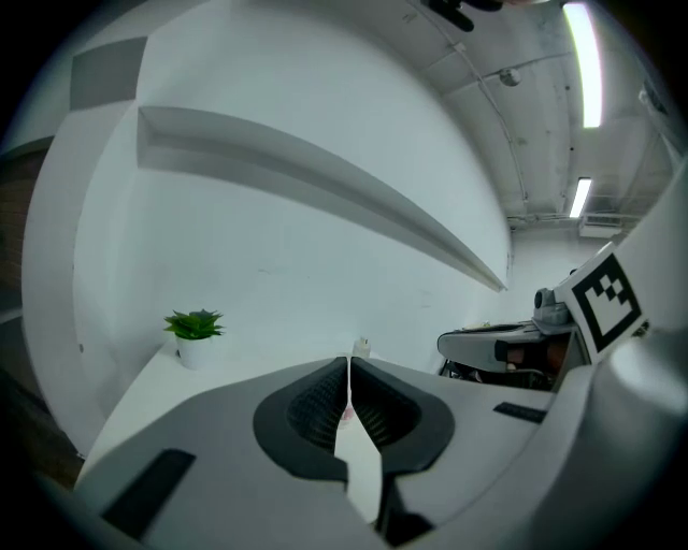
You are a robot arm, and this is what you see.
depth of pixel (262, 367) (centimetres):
43
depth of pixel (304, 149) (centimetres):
48
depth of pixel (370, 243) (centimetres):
80
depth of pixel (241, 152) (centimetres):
46
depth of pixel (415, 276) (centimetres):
102
